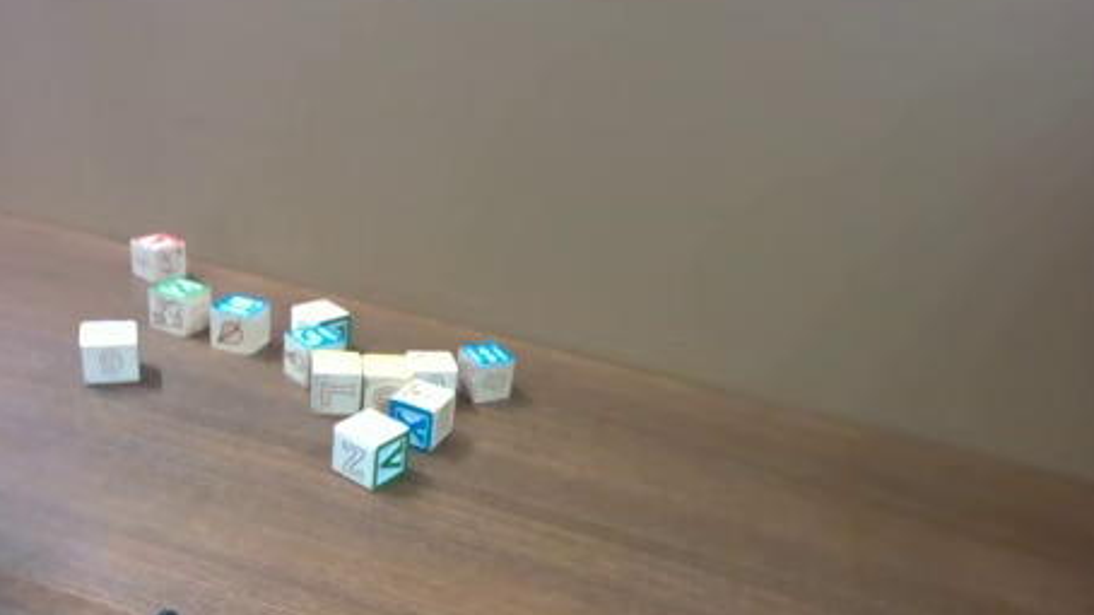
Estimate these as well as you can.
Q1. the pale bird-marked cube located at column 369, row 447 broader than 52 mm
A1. Nope.

